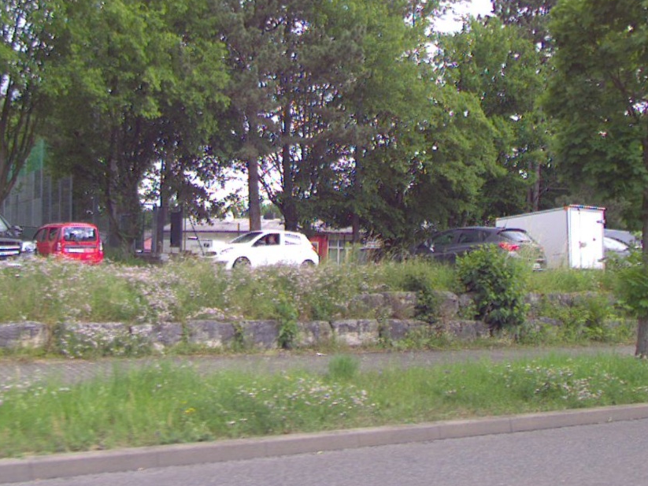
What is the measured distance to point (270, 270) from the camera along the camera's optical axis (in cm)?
1358

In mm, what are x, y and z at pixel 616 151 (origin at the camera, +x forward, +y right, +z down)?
(11039, 3926, -1171)

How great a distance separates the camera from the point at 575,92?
1140 cm

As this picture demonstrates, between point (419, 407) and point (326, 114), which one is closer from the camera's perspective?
point (419, 407)

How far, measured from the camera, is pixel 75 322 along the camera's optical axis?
10.5m

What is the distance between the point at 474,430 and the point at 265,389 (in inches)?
81.8

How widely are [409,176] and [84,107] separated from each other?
15.3 meters

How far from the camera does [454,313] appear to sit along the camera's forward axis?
594 inches

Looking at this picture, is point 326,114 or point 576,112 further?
point 326,114

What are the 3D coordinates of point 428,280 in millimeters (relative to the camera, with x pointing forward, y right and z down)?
(15118, 1970, 705)

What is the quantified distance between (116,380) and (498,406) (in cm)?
400

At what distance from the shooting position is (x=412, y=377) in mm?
9566

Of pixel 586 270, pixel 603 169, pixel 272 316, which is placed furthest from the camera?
pixel 586 270

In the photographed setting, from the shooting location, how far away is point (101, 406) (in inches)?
270

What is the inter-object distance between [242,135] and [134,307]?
17.9m

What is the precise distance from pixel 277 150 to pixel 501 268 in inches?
763

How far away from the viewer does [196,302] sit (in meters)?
12.1

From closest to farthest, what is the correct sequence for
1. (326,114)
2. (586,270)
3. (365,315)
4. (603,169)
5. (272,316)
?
(603,169) < (272,316) < (365,315) < (586,270) < (326,114)

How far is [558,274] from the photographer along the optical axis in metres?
18.2

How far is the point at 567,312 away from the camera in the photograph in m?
17.0

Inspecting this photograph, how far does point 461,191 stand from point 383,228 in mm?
3811

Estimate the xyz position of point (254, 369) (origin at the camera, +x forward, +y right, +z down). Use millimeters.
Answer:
(8465, -775, 1348)
